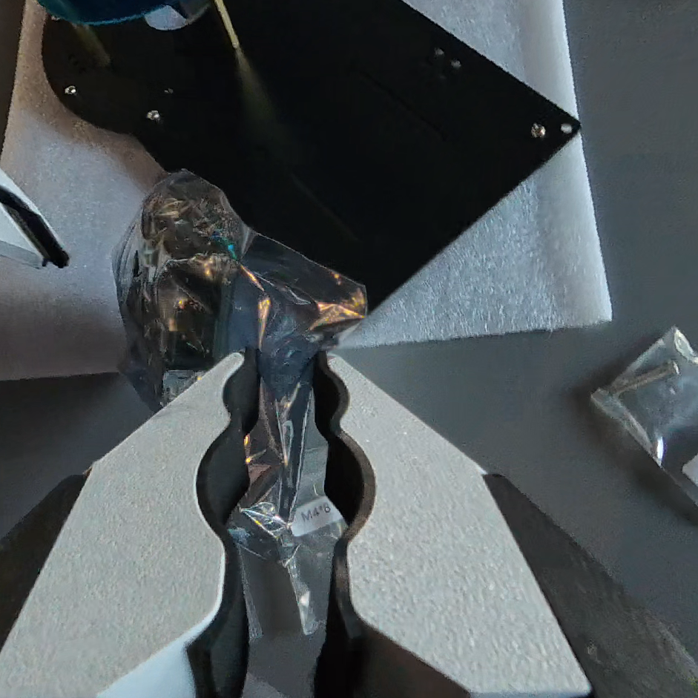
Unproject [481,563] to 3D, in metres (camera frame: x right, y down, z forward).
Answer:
(0.017, 0.029, 0.078)

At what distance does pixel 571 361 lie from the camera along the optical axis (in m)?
0.225

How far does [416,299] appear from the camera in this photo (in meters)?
0.240

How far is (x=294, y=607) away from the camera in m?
0.207

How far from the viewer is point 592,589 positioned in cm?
7.6

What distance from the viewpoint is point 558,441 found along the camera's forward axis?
215mm

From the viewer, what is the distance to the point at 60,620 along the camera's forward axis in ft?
0.216

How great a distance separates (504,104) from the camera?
261 mm

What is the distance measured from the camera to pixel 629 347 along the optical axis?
22.3 cm

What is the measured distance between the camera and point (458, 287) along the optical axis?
0.239 meters
